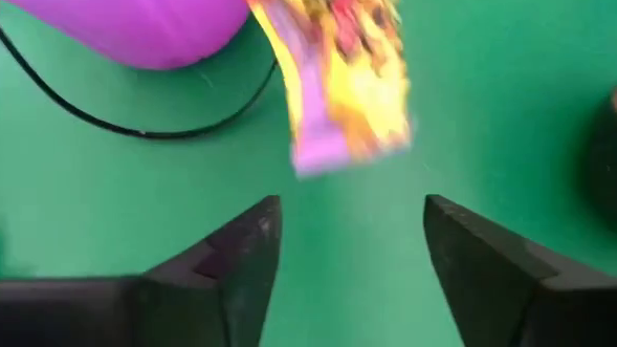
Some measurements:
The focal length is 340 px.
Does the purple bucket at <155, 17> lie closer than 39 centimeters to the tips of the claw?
Yes
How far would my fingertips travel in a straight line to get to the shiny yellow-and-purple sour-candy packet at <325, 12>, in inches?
I'd put it at 2.4 inches.
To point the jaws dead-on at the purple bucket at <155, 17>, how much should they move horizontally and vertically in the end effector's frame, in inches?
The gripper should go 4.0 inches left and 2.4 inches up.
